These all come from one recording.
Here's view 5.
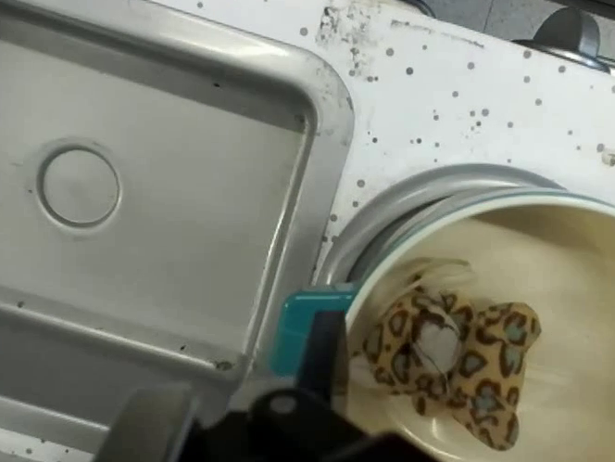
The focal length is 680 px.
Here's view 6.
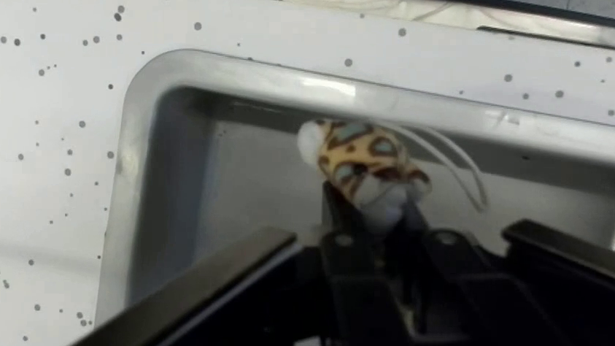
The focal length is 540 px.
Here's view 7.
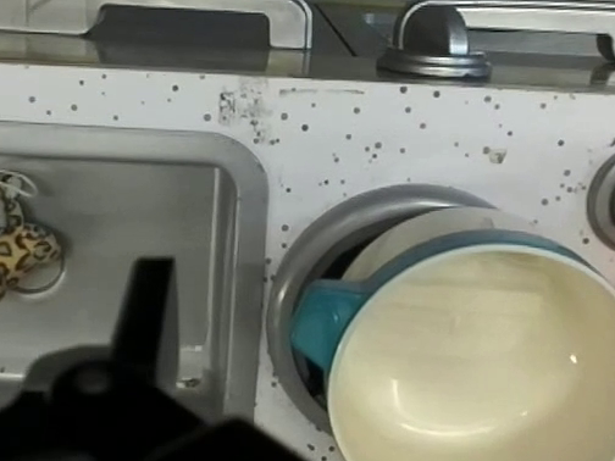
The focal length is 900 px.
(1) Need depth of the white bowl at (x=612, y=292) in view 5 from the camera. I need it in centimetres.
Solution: ~24.2cm.
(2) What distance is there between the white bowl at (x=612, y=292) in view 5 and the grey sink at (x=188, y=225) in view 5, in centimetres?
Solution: ~21.7cm.
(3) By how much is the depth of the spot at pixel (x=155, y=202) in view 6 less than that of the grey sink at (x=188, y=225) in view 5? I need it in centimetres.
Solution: 12.6cm.
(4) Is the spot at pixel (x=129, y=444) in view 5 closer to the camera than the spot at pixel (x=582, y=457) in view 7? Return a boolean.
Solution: True
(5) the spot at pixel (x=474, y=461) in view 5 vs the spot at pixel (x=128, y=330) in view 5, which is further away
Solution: The spot at pixel (x=128, y=330) in view 5.
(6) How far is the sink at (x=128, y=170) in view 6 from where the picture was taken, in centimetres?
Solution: ~22.4cm.
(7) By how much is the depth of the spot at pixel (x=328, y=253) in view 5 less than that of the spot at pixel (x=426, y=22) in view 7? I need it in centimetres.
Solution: 15.6cm.
